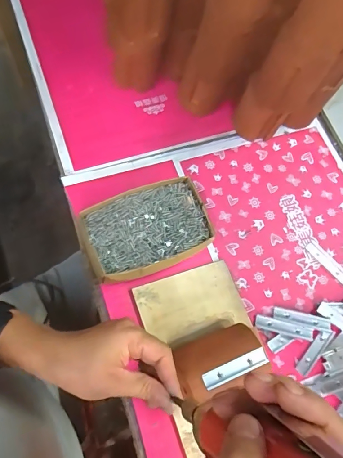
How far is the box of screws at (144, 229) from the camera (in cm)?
51.9
